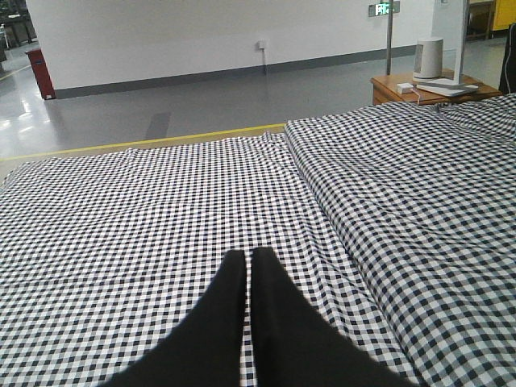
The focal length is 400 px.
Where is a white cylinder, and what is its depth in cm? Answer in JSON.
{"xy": [429, 48], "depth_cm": 183.3}
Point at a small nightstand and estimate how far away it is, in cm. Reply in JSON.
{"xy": [384, 84], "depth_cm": 194.7}
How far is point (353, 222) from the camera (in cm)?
81.8
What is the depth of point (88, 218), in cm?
107.4
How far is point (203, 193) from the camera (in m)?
1.13
